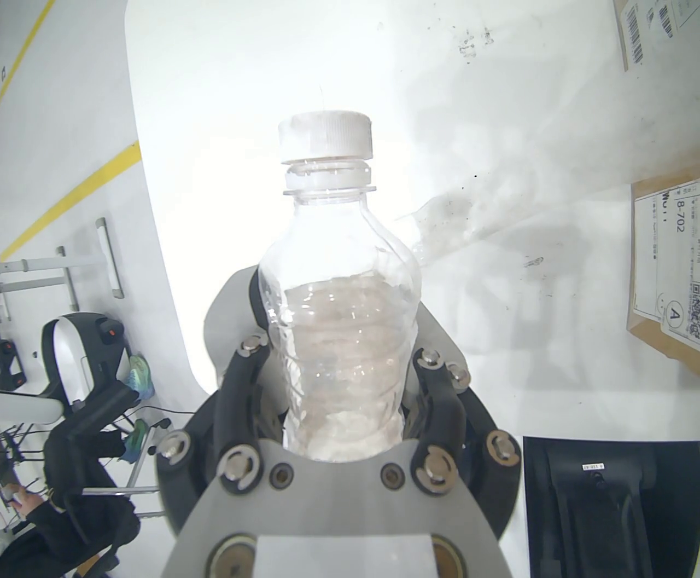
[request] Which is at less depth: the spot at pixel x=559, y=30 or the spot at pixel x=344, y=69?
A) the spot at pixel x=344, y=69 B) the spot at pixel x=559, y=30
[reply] B)
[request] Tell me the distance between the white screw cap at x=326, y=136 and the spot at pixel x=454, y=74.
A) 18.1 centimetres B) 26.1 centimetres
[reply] A)
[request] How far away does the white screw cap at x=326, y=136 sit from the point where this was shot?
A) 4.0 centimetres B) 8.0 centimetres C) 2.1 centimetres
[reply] B)
